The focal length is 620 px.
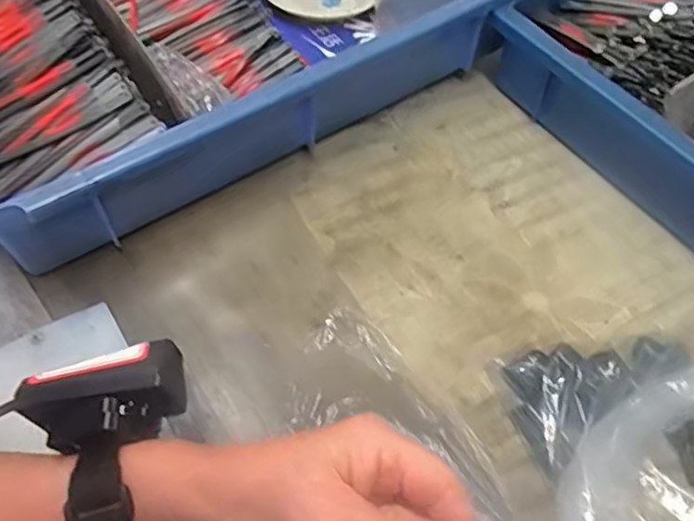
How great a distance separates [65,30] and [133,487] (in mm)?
311

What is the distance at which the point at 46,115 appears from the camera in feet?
1.26

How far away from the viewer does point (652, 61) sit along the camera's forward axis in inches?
16.04

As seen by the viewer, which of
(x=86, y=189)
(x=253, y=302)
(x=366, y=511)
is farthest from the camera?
(x=253, y=302)

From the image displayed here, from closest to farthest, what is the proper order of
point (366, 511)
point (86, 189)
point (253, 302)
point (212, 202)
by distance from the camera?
point (366, 511) < point (86, 189) < point (253, 302) < point (212, 202)

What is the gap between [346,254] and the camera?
1.370ft

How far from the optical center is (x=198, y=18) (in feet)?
1.61

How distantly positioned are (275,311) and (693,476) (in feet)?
0.83

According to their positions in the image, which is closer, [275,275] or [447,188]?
[275,275]

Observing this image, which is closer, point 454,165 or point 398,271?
point 398,271

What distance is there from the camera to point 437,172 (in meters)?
0.46

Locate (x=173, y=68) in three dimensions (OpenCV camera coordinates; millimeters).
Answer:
(-120, -132, 424)

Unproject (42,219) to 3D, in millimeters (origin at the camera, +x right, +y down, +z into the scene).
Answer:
(-168, -23, 341)

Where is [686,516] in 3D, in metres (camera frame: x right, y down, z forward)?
(0.177, 0.134, 0.331)

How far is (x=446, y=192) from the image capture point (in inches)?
17.72

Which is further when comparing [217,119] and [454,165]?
[454,165]

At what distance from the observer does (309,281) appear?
1.327 ft

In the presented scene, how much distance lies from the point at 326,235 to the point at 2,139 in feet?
0.70

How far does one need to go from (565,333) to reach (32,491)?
0.991 feet

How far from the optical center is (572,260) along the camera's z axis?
16.52 inches

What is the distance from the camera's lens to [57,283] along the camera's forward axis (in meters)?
0.39

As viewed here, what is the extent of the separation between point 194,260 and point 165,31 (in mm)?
204

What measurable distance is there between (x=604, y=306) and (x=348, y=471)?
0.23 metres
